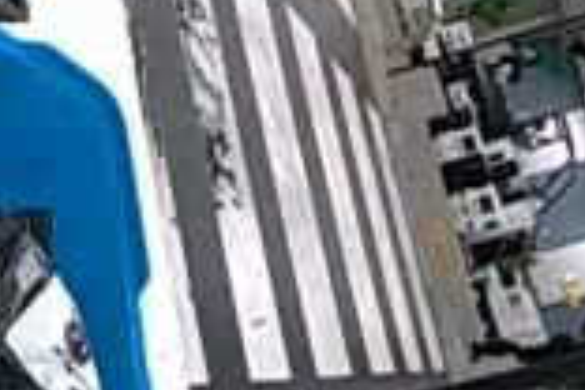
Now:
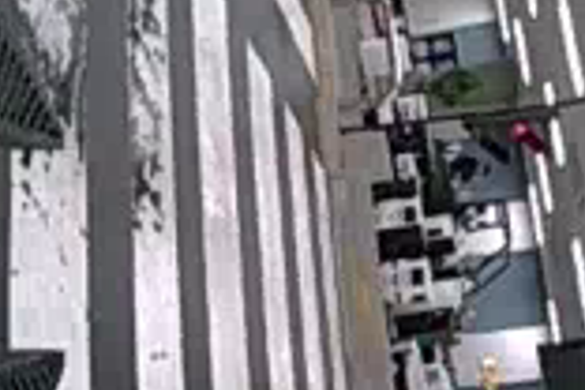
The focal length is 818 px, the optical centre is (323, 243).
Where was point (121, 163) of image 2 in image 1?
[195, 148]
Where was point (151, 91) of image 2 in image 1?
[210, 76]
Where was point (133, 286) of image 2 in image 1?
[225, 264]
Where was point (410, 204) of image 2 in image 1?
[468, 133]
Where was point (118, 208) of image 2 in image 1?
[198, 192]
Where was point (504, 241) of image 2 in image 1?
[568, 154]
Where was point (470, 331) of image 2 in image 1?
[546, 249]
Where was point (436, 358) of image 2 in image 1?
[516, 281]
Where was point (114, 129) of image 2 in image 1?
[183, 117]
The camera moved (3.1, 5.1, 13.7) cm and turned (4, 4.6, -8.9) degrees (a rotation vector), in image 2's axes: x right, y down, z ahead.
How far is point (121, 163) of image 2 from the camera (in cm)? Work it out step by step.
In image 1: (195, 148)
Lens distortion: small
With the camera's turn undone = (195, 148) rotated by (-4, -4.6, 8.9) degrees = (140, 180)
Parallax in x = 140 - 121 = 19 px
Pixels from centre = 140 - 323 = -183 px
Depth = (focal length * move right - pixels from centre * move ahead) / parallax = (818 * 3.1 - (-183) * 13.7) / 19 = (2535.8 - (-2507.1)) / 19 = 5042.9 / 19 = 265.4 cm
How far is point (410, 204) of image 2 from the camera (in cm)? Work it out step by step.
In image 1: (468, 133)
Lens distortion: small
With the camera's turn undone = (468, 133) rotated by (-4, -4.6, 8.9) degrees = (411, 210)
Parallax in y = 210 - 204 = 6 px, too small to triangulate
Estimated depth ≈ 944.8 cm
